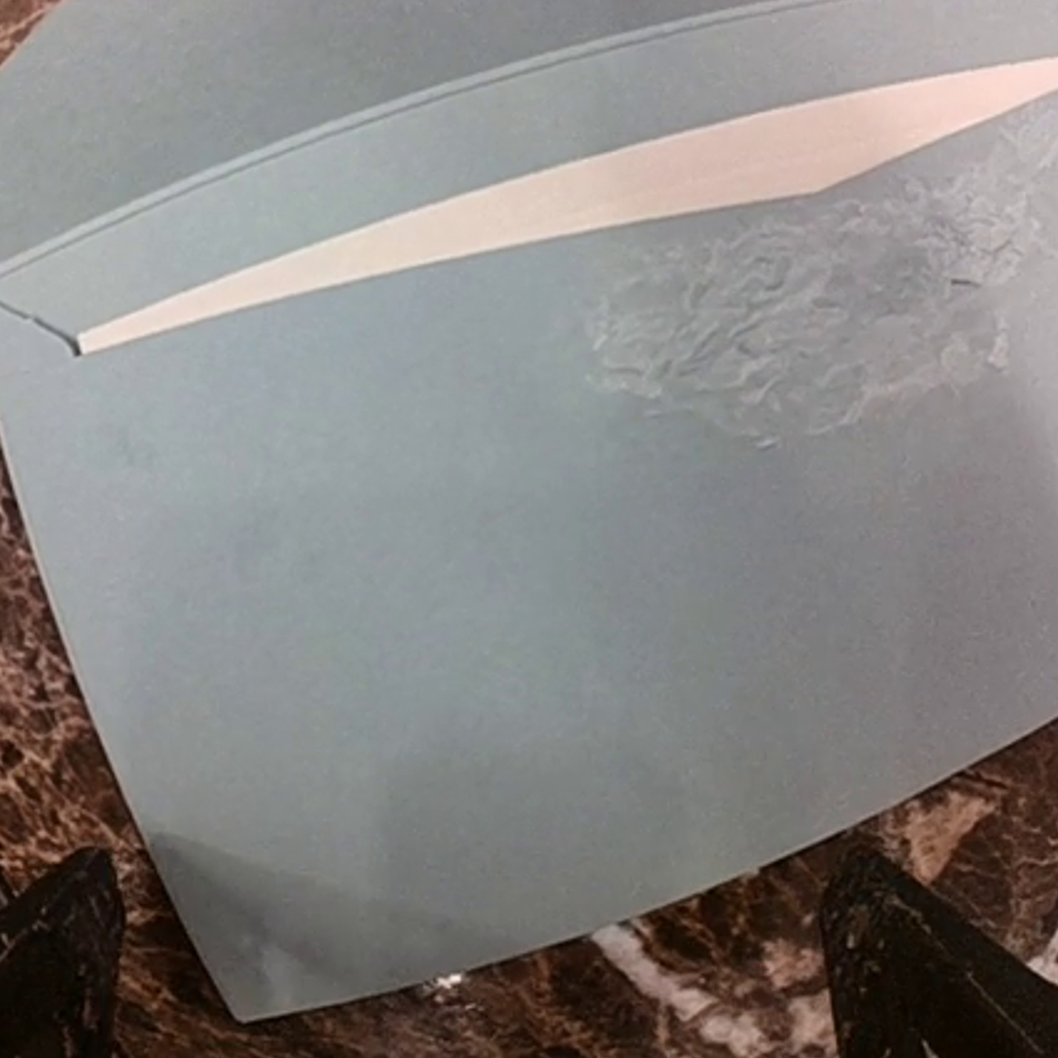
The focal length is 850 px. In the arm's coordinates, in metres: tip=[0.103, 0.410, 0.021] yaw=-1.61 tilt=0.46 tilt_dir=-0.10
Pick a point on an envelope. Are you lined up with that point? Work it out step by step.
Envelope: at (633, 359)
Going straight down, the gripper lands at: (471, 876)
Error right in the picture: about 0.019 m
Error up in the picture: about 0.065 m
Picture right, in the arm's axes = (cos(yaw), sin(yaw)) = (cos(-1.61), sin(-1.61)) = (-0.039, -0.999)
Picture up, in the arm's axes = (-sin(yaw), cos(yaw)) = (0.999, -0.039)
Move = error right * picture right + error up * picture up = 0.019 * (-0.039, -0.999) + 0.065 * (0.999, -0.039) = (0.064, -0.022) m
Goal = tip + move = (0.103, 0.410) + (0.064, -0.022) = (0.167, 0.388) m
Distance to move = sqrt(0.064^2 + (-0.022)^2) = 0.068 m
Lined up (within 0.02 m)? 0.068 >= 0.02, so no
